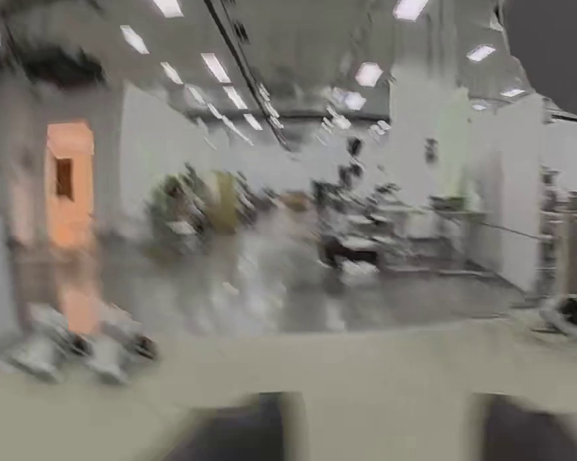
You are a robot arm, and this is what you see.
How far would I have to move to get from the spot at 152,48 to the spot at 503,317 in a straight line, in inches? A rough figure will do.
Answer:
327 inches
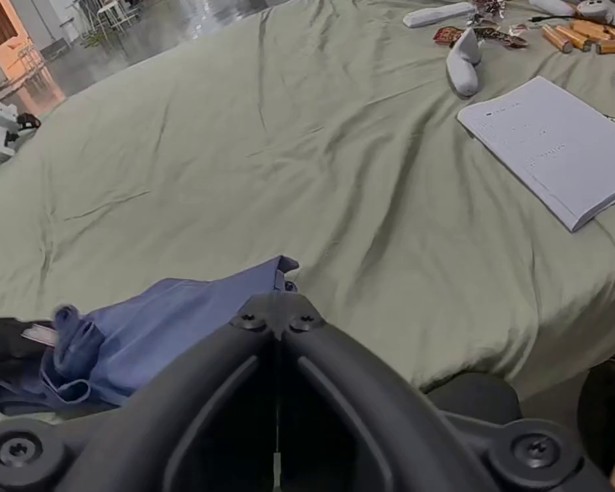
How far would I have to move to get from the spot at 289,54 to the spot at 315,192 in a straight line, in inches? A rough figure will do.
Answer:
17 inches
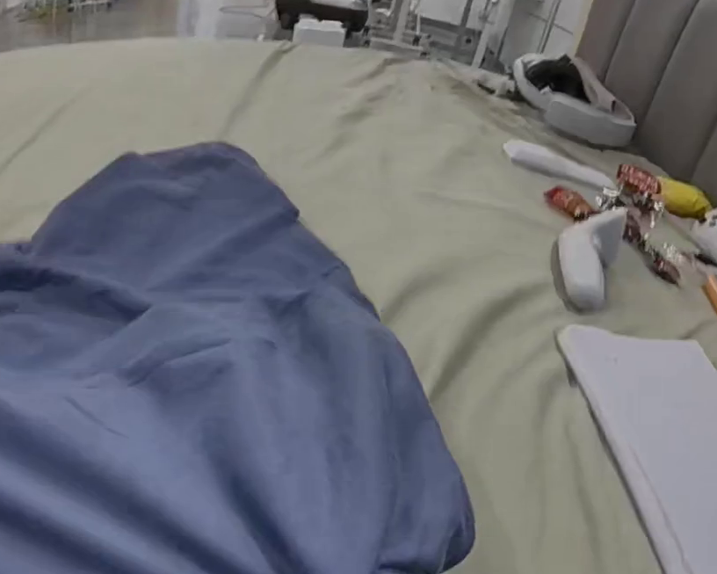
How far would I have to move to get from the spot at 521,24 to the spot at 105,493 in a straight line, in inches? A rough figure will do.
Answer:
171 inches
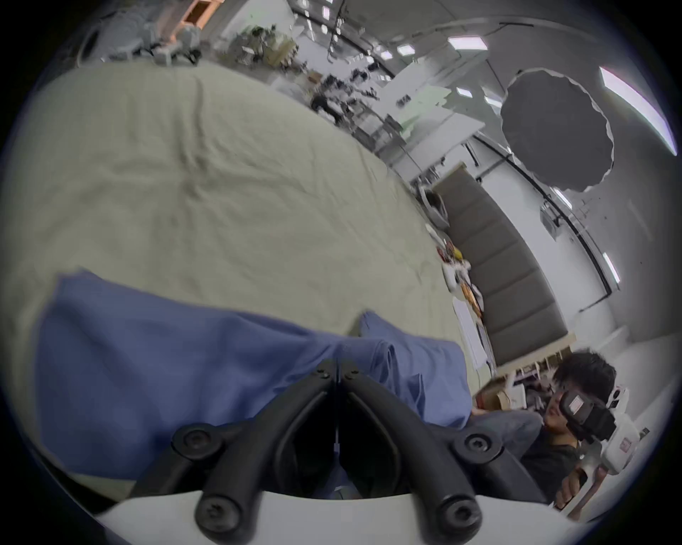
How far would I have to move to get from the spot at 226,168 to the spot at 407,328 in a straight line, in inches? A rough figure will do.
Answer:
13 inches
